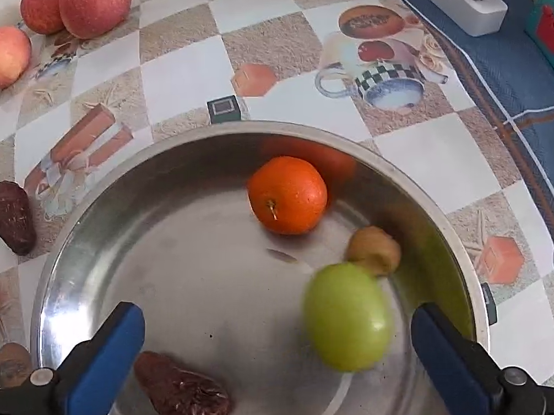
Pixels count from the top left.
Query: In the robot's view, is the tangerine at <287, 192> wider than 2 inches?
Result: no
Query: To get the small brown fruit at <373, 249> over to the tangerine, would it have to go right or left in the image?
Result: left
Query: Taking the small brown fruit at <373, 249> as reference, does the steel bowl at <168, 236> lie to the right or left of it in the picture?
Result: left
